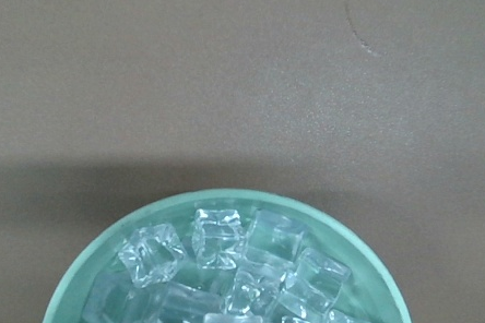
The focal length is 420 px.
**Is the ice cube @ (152, 254) small enough across to fit a 1 cm opening?
A) Yes B) No**
B

**What's the camera's distance to the ice cube @ (152, 254)?
A) 16 cm B) 7 cm C) 3 cm D) 36 cm**
A

